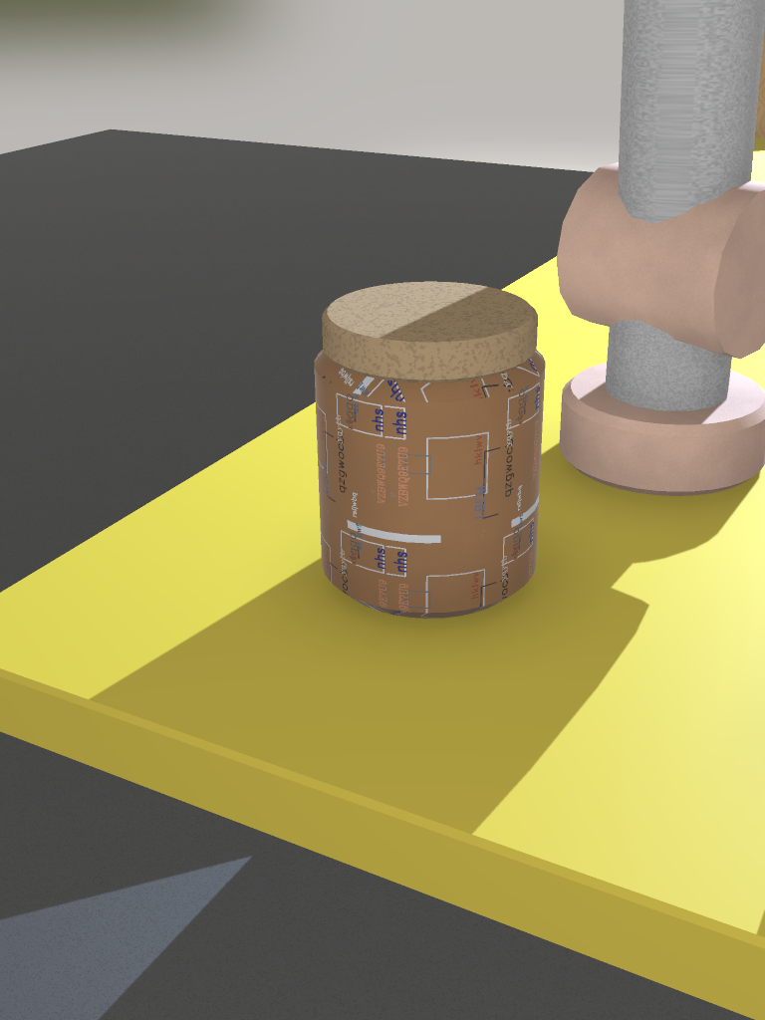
For this image, determine the depth of point x=112, y=479. I need it in cm. Write numbers in words. -> two hundred forty-seven centimetres
Compute the depth of the jar near x=429, y=446 in camera coordinates. I need it in cm. Write numbers in words. -> forty-four centimetres
I'd like the distance from the camera to point x=342, y=405. I need it in cm. Write numbers in words. -> forty-five centimetres
Identify whichever of point x=399, y=499 and point x=569, y=273 lies farther from the camera. -> point x=569, y=273
does point x=625, y=474 exceed 110 centimetres in distance from the camera
Answer yes or no. -> no
